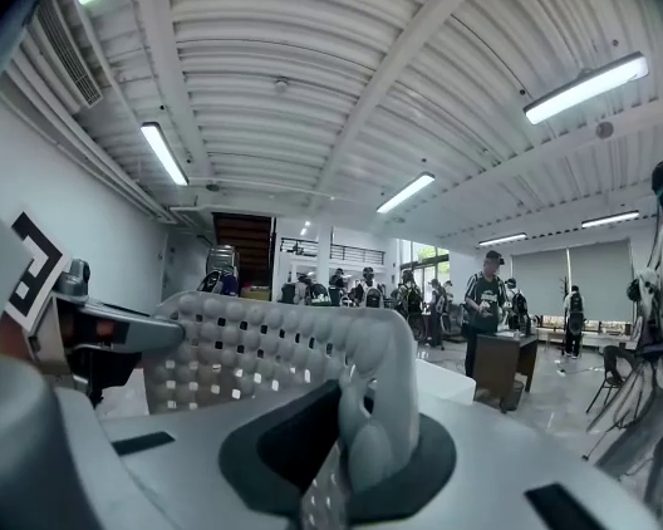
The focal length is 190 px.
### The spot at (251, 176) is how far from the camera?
273.0 cm.

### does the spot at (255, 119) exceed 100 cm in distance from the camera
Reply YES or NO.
YES.

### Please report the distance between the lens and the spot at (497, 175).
197.8 cm.

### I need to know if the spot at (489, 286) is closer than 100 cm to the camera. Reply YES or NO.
NO.

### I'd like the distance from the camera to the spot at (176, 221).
346.5 cm.

